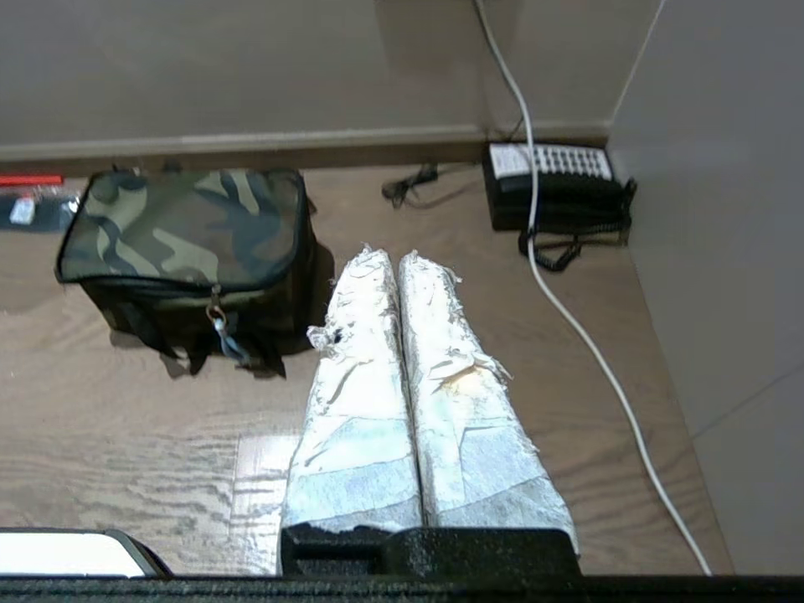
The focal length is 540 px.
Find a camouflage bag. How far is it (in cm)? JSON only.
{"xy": [185, 229], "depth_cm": 70.3}
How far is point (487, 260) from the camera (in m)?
0.858
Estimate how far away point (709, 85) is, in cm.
64.1
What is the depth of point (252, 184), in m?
0.739
